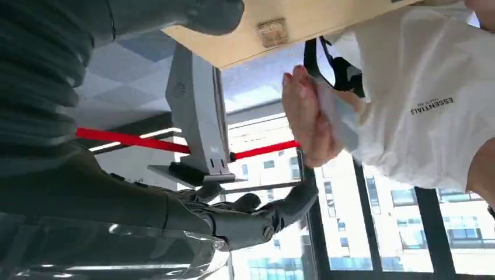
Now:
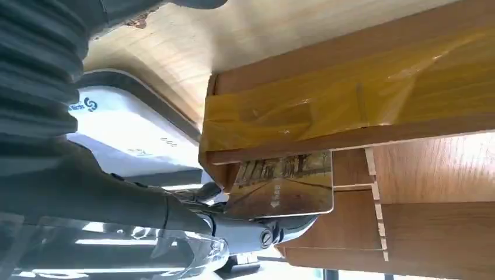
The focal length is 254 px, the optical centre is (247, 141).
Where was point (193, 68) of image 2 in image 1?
out of view
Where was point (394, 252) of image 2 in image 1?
out of view
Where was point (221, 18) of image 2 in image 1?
out of view
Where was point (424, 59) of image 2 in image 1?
out of view
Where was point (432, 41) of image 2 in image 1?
out of view
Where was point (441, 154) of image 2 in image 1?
out of view
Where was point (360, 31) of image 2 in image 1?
out of view
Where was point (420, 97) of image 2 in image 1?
out of view
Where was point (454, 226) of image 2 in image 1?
out of view
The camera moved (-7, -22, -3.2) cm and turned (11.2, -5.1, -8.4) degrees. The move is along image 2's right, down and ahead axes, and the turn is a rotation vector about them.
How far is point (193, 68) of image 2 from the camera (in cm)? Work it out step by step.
Same point in image 1: out of view, so can't triangulate
Depth by eye ≈ 18.8 cm
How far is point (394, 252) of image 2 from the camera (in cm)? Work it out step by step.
Same point in image 1: out of view, so can't triangulate
Depth by eye ≈ 22.4 cm
